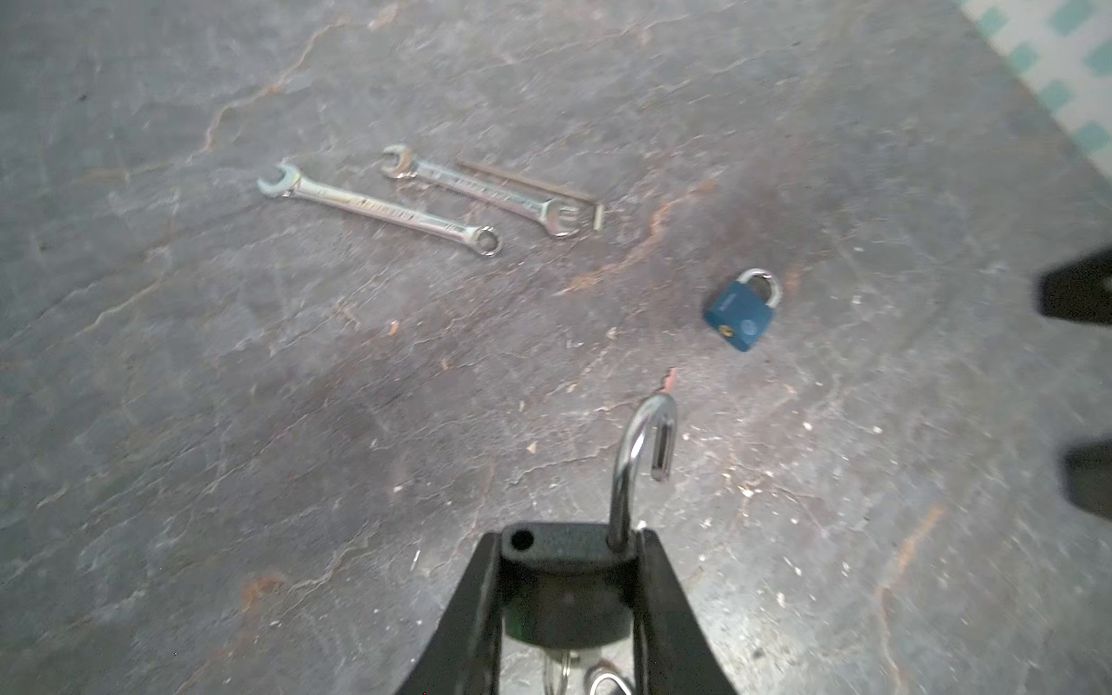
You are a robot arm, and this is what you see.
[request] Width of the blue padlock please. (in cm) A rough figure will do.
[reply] 4 cm
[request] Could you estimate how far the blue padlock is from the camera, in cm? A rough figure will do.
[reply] 27 cm
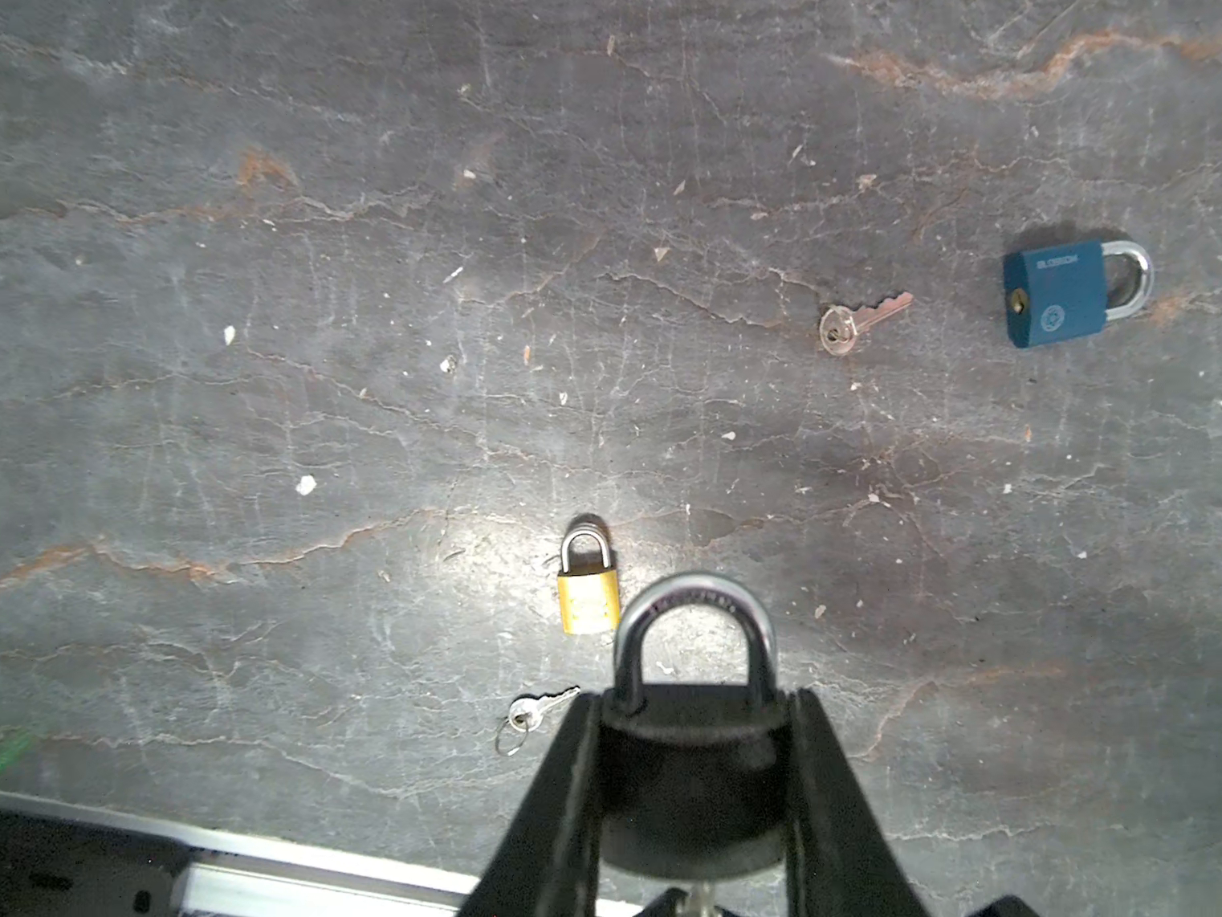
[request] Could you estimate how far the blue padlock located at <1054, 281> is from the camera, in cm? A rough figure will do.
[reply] 22 cm
